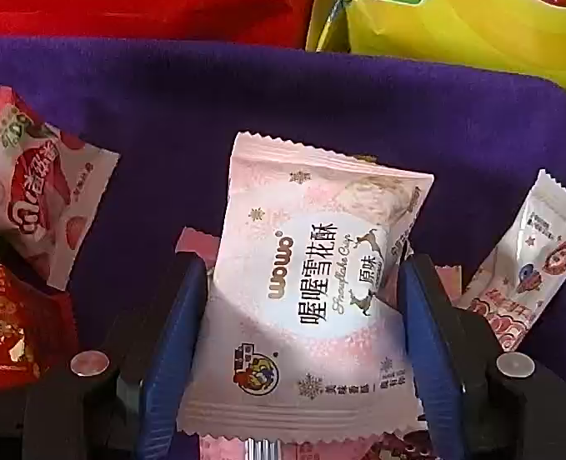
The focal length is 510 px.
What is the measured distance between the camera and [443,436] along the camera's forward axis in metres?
0.078

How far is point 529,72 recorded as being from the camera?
0.639 feet

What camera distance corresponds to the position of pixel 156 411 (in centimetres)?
8.0

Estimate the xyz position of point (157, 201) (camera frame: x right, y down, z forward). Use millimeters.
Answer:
(-54, -11, 216)

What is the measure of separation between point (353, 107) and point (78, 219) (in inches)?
5.11

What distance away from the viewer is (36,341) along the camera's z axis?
153mm

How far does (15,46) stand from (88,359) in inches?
7.94

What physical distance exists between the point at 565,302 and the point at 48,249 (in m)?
0.202

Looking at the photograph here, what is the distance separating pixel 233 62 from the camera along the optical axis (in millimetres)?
203

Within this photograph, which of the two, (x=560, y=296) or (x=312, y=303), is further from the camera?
(x=560, y=296)

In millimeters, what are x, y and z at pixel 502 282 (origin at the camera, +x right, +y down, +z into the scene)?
(68, 19, 151)

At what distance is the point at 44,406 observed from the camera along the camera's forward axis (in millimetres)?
72

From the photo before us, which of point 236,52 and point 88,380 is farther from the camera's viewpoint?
point 236,52

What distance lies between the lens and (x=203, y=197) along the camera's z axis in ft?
0.702

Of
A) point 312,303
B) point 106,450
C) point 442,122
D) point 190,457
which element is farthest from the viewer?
point 442,122

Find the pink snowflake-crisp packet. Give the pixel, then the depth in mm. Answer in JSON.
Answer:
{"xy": [316, 293], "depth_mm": 106}

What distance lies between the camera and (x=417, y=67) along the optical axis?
0.193 metres

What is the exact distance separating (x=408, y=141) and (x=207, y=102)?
0.089 m
